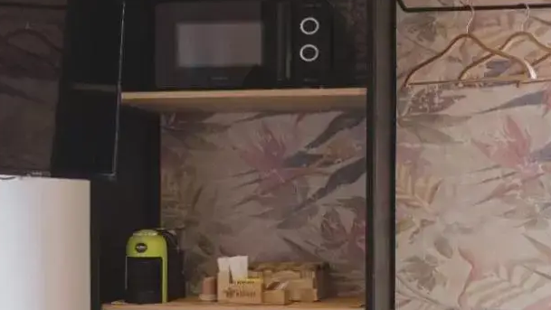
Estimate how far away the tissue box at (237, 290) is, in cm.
393.2
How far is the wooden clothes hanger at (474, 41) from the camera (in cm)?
380.5
